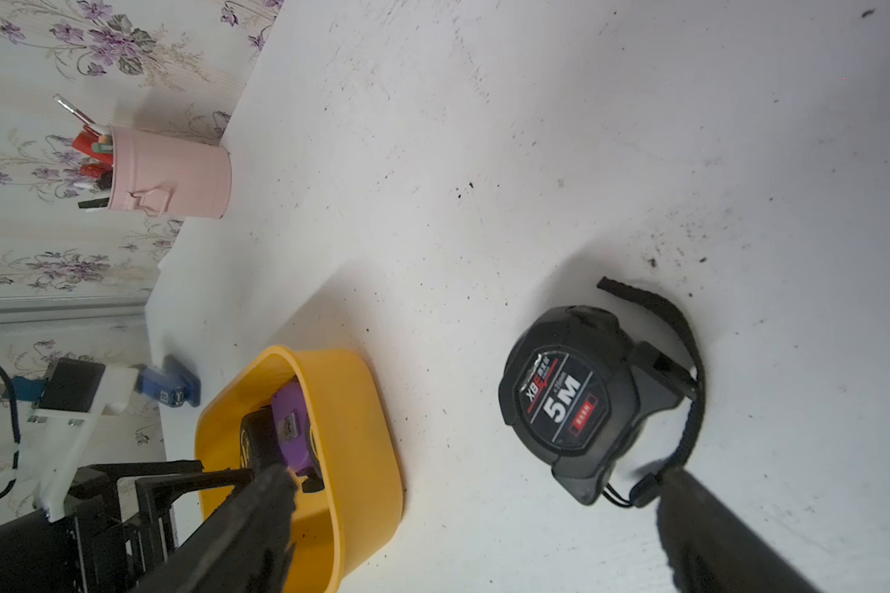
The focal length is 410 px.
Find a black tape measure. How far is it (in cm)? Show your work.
Position in the image: (586, 381)
Opposite edges: (540, 317), (685, 462)
Apparent span = √((685 - 540)² + (462 - 317)²) = 205 px
True span ≈ 8.9 cm
Distance from the camera = focal length · true span / apparent span = 410 · 8.9 / 205 = 17.8 cm
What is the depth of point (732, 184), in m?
0.17
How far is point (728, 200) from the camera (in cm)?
17.5
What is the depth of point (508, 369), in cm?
19.2
